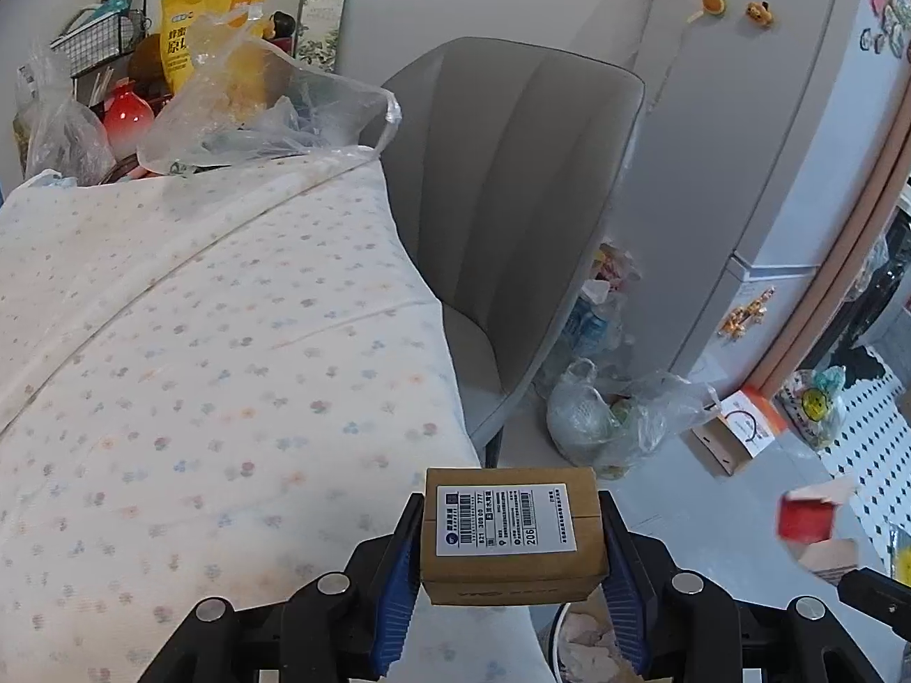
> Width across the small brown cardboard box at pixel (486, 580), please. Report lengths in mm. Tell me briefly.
Close to 45mm.
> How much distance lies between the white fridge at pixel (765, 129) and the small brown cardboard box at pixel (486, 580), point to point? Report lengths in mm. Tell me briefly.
Somewhere around 923mm.
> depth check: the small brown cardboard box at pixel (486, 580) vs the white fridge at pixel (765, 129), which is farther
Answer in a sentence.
The white fridge lies farther out.
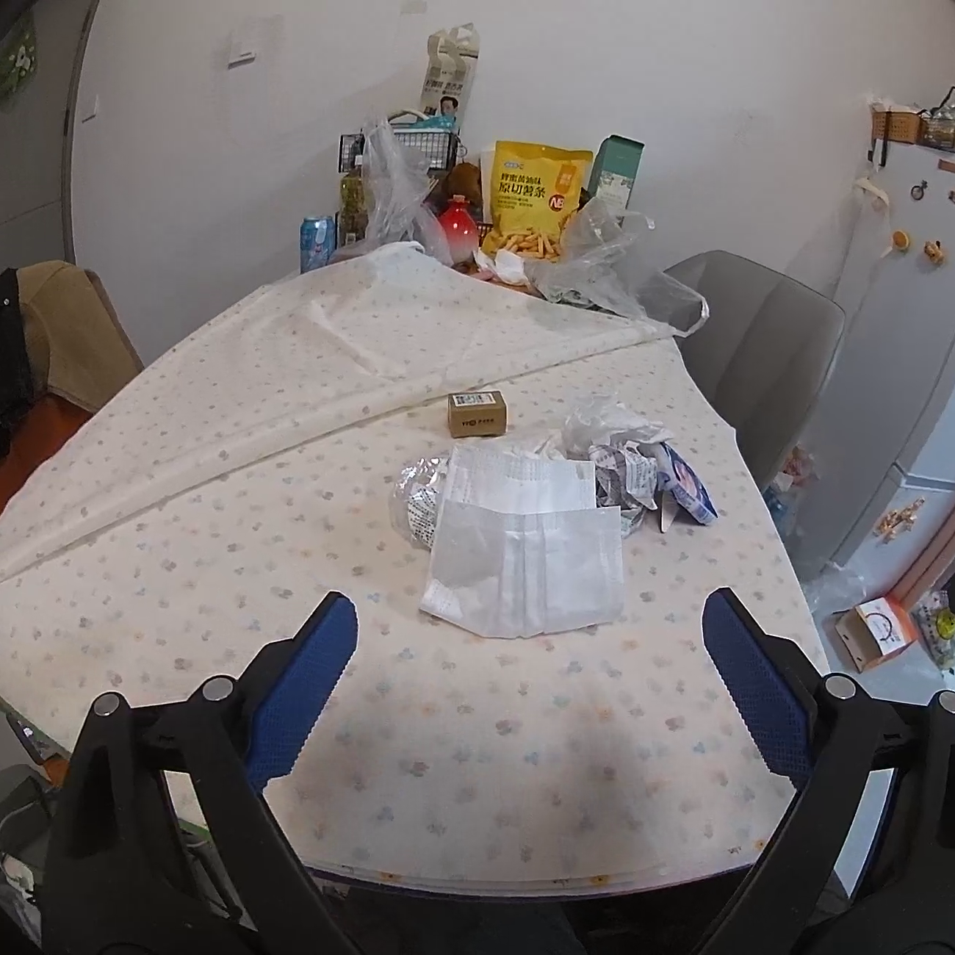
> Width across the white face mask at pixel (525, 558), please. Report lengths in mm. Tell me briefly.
Close to 100mm.
